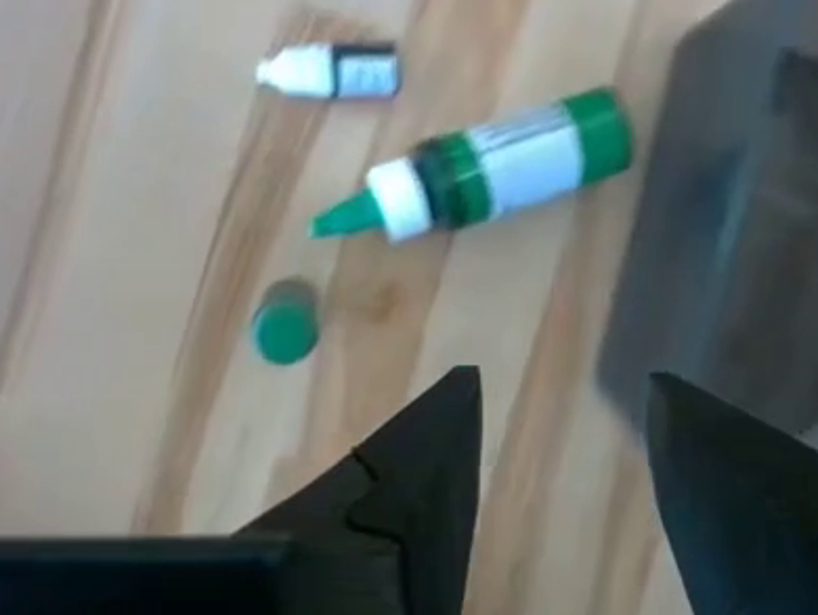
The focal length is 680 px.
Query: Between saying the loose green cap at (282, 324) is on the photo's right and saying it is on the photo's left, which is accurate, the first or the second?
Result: The second.
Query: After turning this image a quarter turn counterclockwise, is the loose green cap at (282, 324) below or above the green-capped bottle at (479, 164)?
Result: Below.
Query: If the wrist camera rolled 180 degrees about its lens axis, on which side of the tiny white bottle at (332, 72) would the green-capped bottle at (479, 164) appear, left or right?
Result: Left.
